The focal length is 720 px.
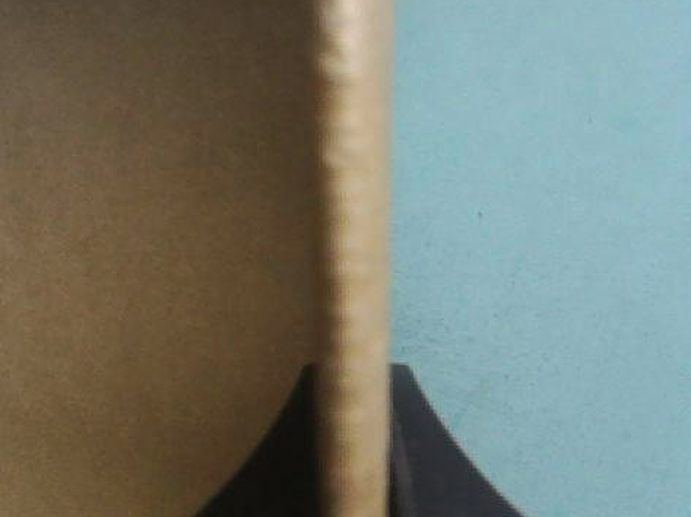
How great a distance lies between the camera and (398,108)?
1.361 ft

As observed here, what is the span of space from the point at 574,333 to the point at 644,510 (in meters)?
0.091

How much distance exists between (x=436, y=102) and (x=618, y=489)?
0.747ft

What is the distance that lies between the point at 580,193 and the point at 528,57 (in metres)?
0.088

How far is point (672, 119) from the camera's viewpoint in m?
0.415

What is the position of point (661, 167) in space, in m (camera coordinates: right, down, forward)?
(0.179, -0.052, 0.408)

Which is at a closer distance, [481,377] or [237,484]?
[237,484]

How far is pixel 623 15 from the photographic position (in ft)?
1.407

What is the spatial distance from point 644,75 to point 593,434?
20.8 cm

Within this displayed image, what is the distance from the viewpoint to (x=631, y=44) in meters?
0.425

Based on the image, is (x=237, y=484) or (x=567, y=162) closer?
(x=237, y=484)

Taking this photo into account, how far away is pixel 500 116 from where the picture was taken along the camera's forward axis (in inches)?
16.32

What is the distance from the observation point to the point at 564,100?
0.417m

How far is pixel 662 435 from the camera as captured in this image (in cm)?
37.5

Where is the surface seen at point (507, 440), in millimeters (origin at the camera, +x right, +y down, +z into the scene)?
(83, 93, 374)

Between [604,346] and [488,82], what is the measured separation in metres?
0.163

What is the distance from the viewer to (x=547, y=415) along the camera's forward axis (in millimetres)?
377

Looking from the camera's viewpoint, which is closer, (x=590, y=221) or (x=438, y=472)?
(x=438, y=472)

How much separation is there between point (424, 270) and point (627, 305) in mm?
110

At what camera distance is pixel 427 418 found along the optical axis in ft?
0.329

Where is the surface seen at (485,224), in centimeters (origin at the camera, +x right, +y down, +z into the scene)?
(7.8, -1.9, 40.0)
